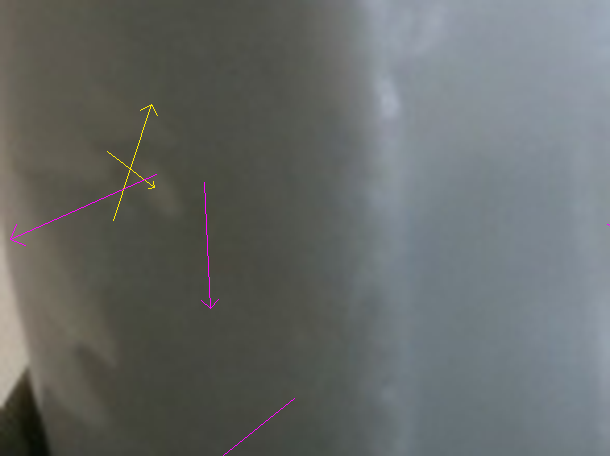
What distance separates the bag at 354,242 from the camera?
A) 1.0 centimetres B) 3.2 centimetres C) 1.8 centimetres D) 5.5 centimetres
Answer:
D
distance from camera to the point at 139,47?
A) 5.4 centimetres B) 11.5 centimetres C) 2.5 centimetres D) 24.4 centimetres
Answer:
A
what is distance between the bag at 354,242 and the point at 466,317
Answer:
0.9 centimetres
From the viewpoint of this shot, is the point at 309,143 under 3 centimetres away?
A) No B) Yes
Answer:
A
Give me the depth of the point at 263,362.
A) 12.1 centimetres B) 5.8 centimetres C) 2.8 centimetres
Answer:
B
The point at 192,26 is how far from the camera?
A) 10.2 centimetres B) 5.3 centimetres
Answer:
B
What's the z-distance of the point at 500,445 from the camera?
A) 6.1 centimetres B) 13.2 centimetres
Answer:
A
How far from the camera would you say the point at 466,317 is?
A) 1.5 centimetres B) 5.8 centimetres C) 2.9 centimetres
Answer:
B
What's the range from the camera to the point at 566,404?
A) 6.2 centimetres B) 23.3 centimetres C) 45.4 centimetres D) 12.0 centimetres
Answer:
A
